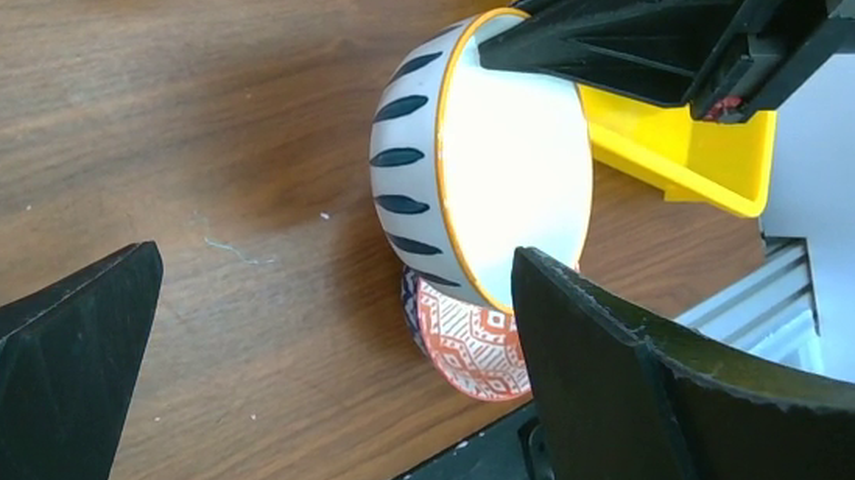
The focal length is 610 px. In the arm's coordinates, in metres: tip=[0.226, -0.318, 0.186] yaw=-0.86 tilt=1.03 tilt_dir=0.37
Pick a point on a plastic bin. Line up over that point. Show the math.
Plastic bin: at (631, 145)
Where the gripper would land: (174, 245)
Offset right in the picture ≈ 0.265 m
Offset up in the picture ≈ 0.061 m
Picture right, in the arm's axes = (cos(yaw), sin(yaw)) = (cos(-0.86), sin(-0.86)) = (0.652, -0.758)
Picture up, in the arm's axes = (-sin(yaw), cos(yaw)) = (0.758, 0.652)
Move = offset right × picture right + offset up × picture up = 0.265 × (0.652, -0.758) + 0.061 × (0.758, 0.652) = (0.219, -0.161) m
Target = tip + move = (0.226, -0.318) + (0.219, -0.161) = (0.445, -0.479) m
Length of the move = √(0.219² + (-0.161)²) = 0.272 m
Lined up to begin with (within 0.02 m)? 0.272 ≥ 0.02, so no
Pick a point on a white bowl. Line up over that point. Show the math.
White bowl: at (478, 151)
Where the gripper would land: (174, 245)
Offset right in the picture ≈ 0.102 m
Offset up in the picture ≈ 0.042 m
Picture right, in the arm's axes = (cos(yaw), sin(yaw)) = (cos(-0.86), sin(-0.86)) = (0.652, -0.758)
Picture up, in the arm's axes = (-sin(yaw), cos(yaw)) = (0.758, 0.652)
Move = offset right × picture right + offset up × picture up = 0.102 × (0.652, -0.758) + 0.042 × (0.758, 0.652) = (0.098, -0.050) m
Target = tip + move = (0.226, -0.318) + (0.098, -0.050) = (0.324, -0.368) m
Length of the move = √(0.098² + (-0.050)²) = 0.110 m
Lined up to begin with (within 0.02 m)? 0.110 ≥ 0.02, so no
